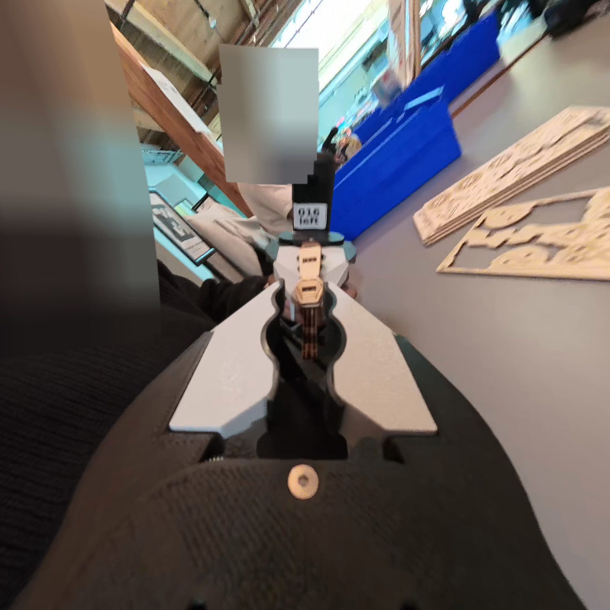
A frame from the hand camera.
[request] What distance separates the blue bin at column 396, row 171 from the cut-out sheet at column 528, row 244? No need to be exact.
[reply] roughly 30 cm
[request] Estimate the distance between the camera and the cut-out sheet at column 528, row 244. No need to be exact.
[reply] roughly 21 cm
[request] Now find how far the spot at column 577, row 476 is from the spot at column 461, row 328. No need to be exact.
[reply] roughly 11 cm
